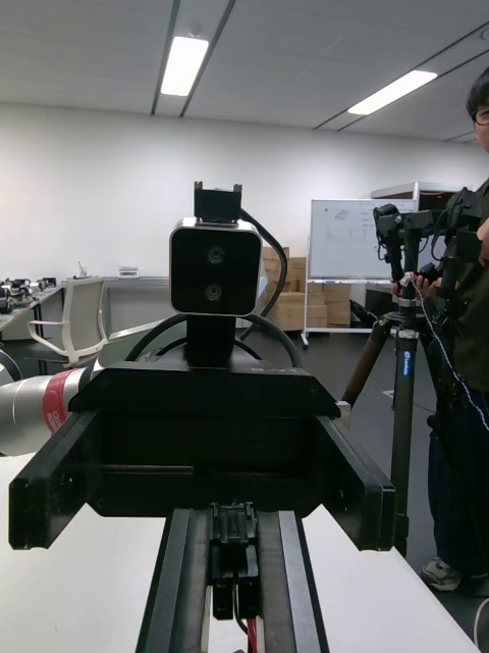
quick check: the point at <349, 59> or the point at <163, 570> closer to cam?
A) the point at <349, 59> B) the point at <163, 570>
B) the point at <163, 570>

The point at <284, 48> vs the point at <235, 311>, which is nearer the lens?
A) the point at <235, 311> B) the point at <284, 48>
A) the point at <235, 311>

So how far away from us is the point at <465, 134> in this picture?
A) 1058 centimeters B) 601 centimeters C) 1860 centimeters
B) 601 centimeters

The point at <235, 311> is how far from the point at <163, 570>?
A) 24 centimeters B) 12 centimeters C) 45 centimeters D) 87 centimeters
B) 12 centimeters

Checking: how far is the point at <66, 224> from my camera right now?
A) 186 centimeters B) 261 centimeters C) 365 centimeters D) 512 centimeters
D) 512 centimeters

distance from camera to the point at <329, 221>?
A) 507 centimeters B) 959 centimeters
A) 507 centimeters

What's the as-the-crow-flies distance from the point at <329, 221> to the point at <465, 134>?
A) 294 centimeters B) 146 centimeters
A) 294 centimeters

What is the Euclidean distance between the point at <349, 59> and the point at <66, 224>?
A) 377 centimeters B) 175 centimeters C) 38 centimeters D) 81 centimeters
A) 377 centimeters

